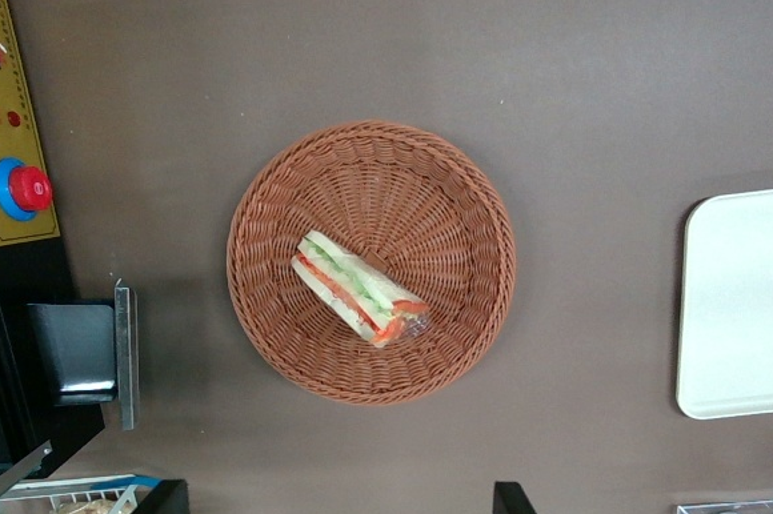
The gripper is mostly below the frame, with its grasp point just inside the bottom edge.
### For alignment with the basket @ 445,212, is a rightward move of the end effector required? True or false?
True.

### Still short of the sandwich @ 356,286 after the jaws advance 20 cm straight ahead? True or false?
True.

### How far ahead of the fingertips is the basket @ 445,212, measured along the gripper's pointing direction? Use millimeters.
405 mm.

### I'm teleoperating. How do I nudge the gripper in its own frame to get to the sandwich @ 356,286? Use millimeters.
Left: 11 mm, then up: 32 mm, then forward: 335 mm.

